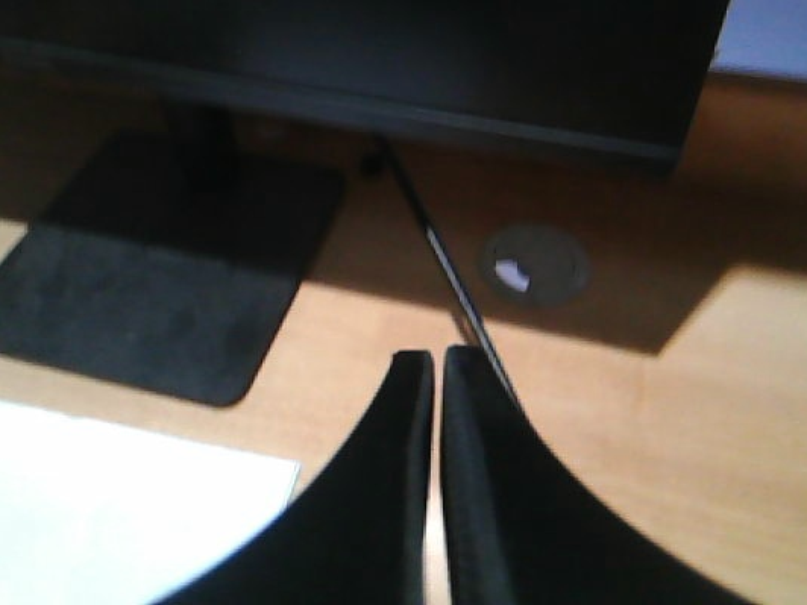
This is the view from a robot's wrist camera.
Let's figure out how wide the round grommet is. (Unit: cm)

about 6.8 cm

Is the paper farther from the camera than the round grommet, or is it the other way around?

the round grommet

